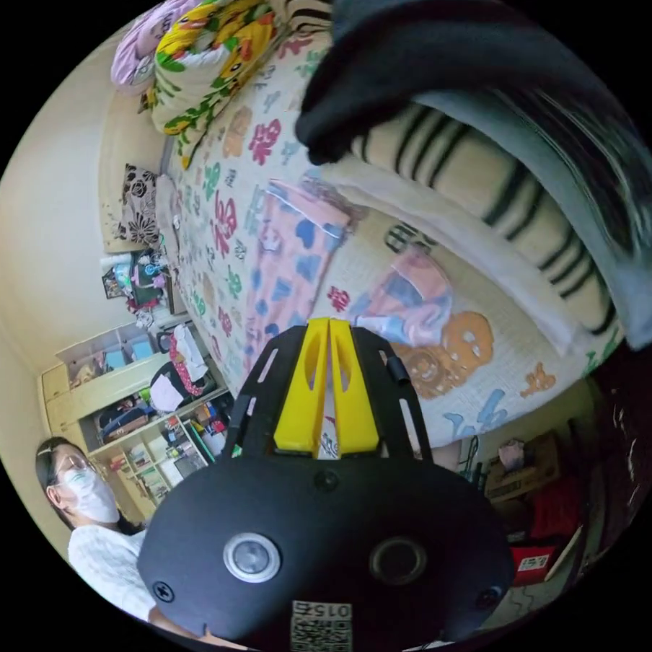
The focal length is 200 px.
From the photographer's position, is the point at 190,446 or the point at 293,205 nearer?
the point at 293,205

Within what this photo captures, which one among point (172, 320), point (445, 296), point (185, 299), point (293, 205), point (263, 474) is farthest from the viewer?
point (172, 320)

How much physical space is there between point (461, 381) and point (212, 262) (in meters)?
0.80

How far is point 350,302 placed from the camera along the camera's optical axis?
337 millimetres

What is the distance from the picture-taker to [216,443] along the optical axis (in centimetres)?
206.0

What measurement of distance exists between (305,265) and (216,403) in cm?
243.0

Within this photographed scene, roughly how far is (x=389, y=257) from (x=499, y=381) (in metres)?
0.24

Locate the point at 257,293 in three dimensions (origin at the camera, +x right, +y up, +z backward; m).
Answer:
(-0.177, 0.084, -0.507)

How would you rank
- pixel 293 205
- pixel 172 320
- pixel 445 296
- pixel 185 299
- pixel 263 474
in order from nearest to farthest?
pixel 263 474 < pixel 445 296 < pixel 293 205 < pixel 185 299 < pixel 172 320

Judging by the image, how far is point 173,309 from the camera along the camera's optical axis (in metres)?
1.59

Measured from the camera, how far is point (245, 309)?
0.58 metres

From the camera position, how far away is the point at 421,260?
0.24 meters

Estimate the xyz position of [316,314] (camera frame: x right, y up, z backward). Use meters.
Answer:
(-0.018, 0.023, -0.393)

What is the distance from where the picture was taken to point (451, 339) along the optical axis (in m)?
0.25

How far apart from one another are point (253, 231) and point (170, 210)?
3.236 ft

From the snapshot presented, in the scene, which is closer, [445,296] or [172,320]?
[445,296]

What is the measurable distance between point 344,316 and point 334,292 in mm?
46

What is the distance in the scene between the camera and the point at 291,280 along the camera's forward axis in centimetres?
41.0

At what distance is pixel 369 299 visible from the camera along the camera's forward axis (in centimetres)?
31.3

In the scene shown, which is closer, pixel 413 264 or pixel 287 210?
pixel 413 264

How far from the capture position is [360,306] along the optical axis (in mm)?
325

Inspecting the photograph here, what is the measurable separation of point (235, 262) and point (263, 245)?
0.521ft

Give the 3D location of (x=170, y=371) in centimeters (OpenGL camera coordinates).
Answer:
(-145.9, -42.0, -156.3)
